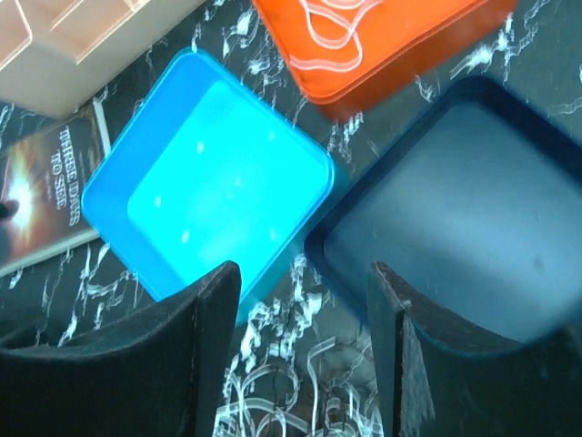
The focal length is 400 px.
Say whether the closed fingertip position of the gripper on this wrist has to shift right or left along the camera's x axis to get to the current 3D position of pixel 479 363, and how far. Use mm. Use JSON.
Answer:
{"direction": "right", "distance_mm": 17}

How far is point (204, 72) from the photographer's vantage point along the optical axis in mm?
371

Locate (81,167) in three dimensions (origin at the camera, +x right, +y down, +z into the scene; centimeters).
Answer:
(-21.9, -5.4, 43.0)

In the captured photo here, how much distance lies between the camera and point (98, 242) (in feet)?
1.41

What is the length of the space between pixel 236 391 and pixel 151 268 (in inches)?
5.57

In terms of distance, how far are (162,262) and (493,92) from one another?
12.93 inches

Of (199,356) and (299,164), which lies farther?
(299,164)

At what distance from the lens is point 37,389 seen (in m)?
0.05

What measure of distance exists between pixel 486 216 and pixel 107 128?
38.2cm

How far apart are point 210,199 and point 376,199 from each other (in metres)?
0.16

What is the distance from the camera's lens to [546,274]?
0.27m

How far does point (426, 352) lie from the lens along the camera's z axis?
6.4cm

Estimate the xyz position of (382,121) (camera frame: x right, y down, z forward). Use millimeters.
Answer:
(77, -81, 325)

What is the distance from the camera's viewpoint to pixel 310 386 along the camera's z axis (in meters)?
0.33

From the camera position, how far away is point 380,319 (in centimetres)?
10.8

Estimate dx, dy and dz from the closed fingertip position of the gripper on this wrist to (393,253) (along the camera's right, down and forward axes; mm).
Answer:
(79, 9, 163)

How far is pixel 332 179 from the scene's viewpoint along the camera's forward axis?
30.3 cm

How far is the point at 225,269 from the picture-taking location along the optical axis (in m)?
0.13

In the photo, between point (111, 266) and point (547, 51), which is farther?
point (111, 266)

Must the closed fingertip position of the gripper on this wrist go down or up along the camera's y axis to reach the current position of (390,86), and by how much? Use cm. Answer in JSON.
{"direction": "up", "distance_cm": 12.6}

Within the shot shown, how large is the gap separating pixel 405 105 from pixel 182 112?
0.21 meters

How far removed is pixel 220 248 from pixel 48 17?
0.27 metres

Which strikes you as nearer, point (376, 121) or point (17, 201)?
point (376, 121)

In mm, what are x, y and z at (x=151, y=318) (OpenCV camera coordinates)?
(-32, 23, 92)

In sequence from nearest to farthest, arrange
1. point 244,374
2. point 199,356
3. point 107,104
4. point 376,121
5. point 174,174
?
point 199,356 → point 376,121 → point 244,374 → point 174,174 → point 107,104

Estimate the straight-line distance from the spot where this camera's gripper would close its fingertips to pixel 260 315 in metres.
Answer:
0.22

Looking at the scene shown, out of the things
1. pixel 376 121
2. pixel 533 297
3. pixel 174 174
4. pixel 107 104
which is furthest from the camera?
pixel 107 104
